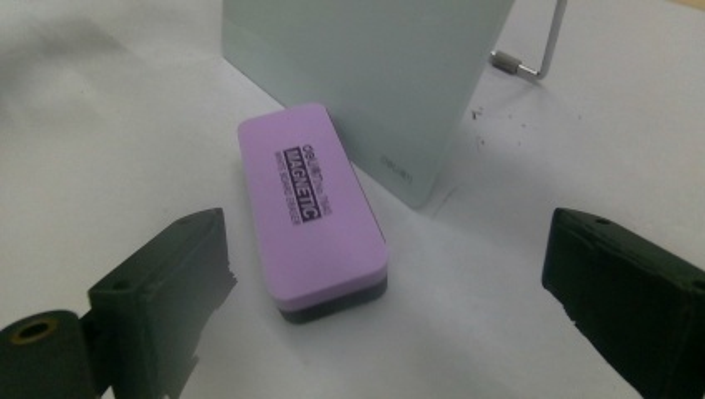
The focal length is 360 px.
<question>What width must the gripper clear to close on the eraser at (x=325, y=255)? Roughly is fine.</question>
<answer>approximately 2 inches</answer>
